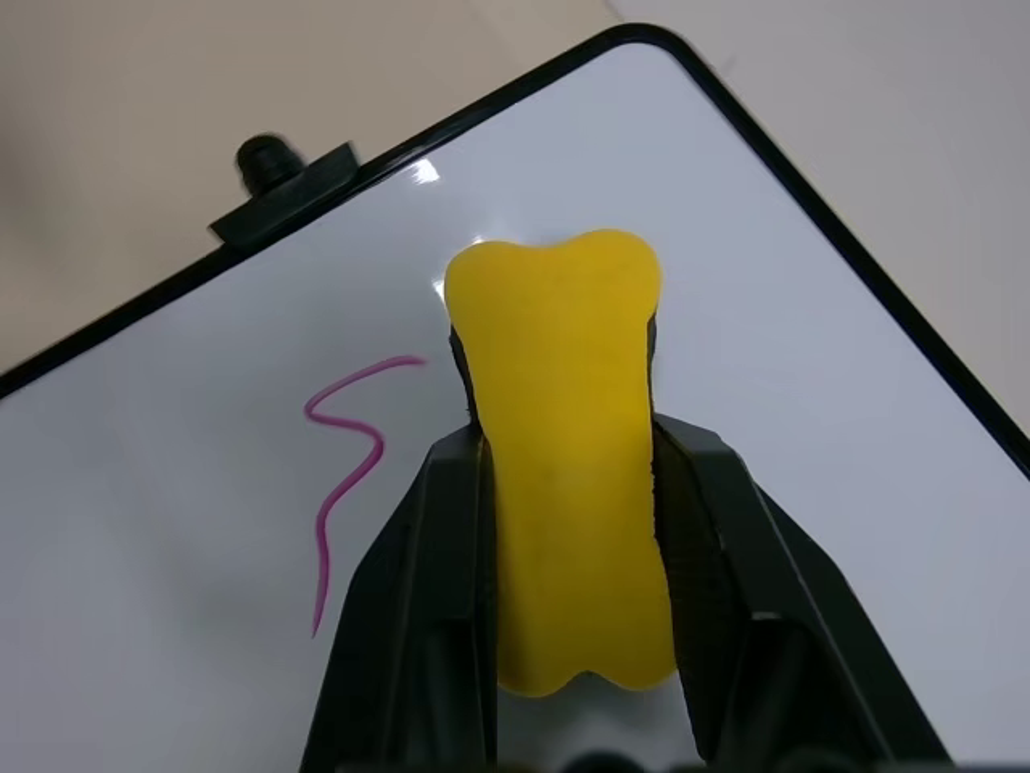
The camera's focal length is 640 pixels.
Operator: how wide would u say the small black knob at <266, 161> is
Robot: 1.1 centimeters
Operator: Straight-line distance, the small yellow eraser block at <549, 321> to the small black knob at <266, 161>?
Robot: 6.7 centimeters
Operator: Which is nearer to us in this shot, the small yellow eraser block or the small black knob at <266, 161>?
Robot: the small yellow eraser block
